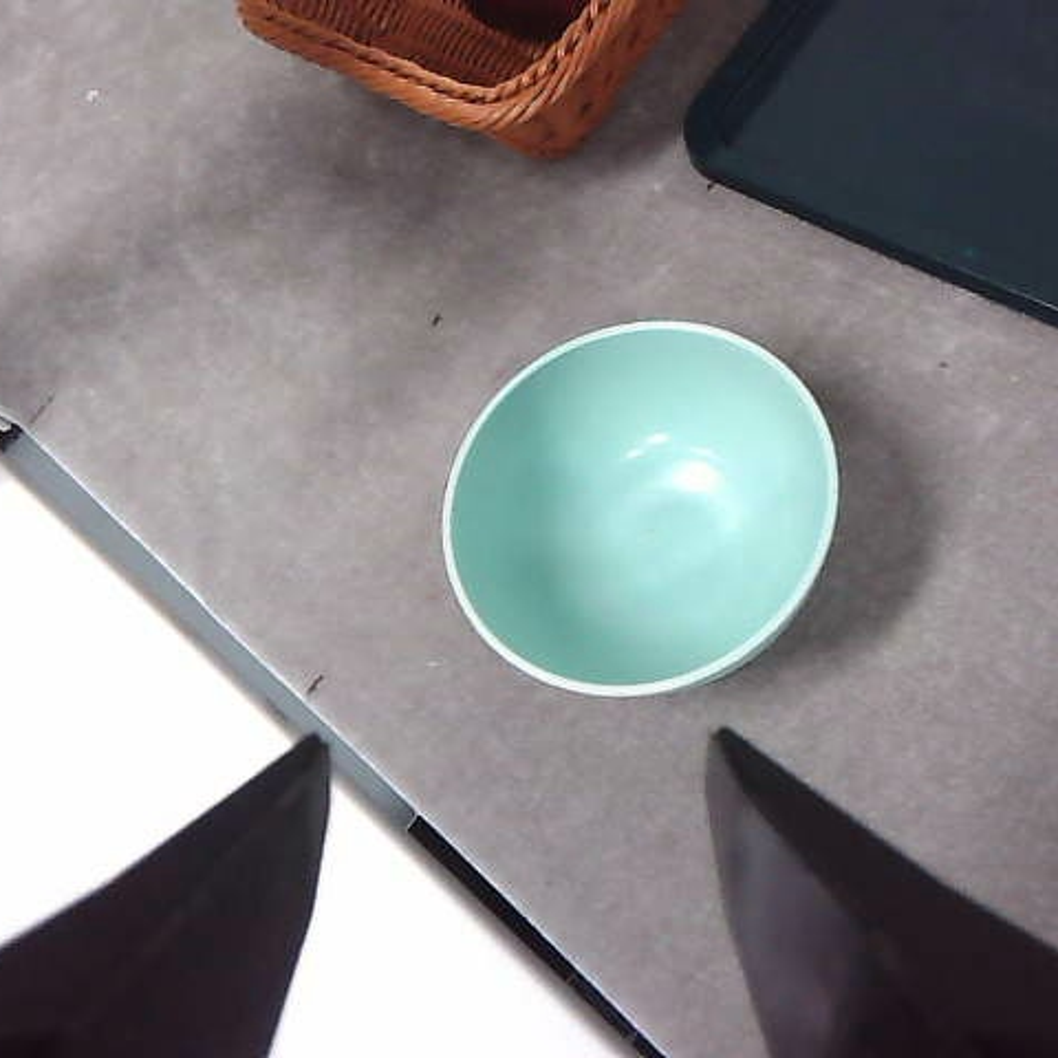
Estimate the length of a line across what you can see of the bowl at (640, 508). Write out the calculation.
Real span ≈ 12.0 cm
Edges: (444, 509), (836, 509)
Apparent span = 836 - 444 = 392 px
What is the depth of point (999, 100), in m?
0.354
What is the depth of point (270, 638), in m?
0.388
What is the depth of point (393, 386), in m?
0.412
